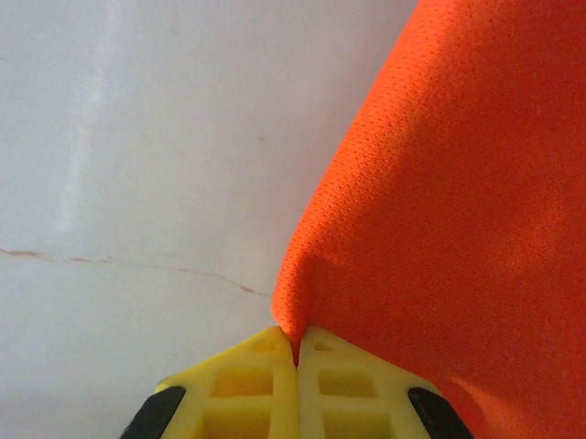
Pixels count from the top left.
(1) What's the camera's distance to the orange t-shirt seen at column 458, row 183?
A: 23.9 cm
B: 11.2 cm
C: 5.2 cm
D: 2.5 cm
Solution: B
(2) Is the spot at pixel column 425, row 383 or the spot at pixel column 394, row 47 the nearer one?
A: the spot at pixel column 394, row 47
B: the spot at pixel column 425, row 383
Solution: B
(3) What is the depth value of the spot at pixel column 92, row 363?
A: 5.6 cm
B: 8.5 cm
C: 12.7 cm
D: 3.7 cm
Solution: C
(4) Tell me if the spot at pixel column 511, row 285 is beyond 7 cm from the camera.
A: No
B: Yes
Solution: B
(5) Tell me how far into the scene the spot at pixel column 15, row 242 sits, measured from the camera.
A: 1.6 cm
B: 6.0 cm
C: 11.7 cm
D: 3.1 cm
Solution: C
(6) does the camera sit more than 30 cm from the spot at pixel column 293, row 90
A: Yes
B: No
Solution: B
